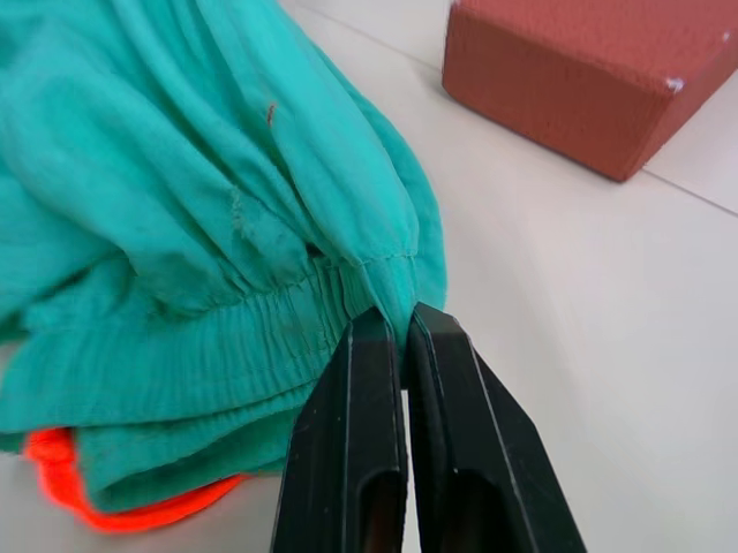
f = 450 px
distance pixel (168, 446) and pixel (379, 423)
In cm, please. 8.7 centimeters
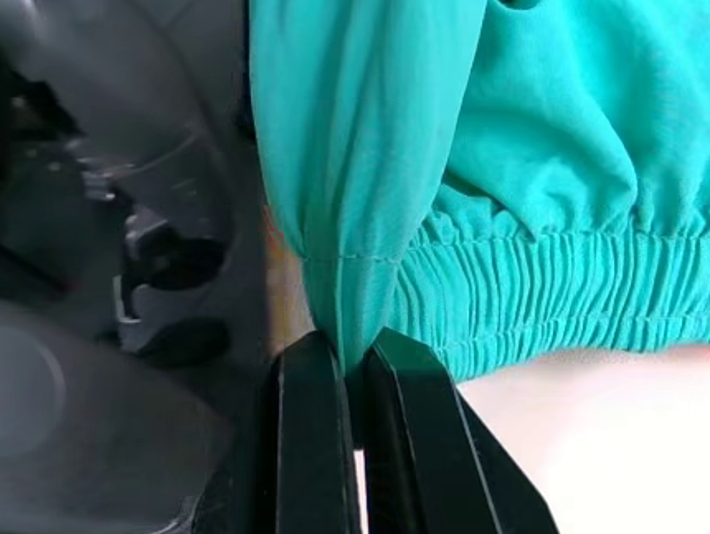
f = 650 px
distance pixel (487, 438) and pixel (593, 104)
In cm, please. 8.2 centimeters
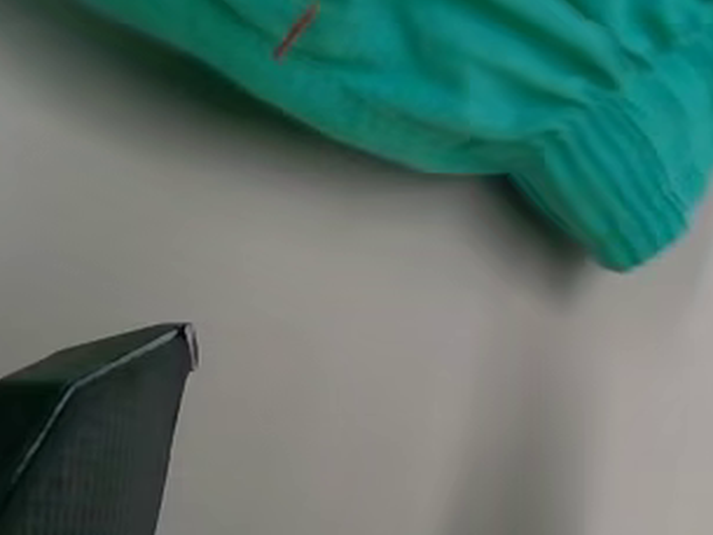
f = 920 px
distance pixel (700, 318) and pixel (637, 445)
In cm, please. 3.1 centimeters
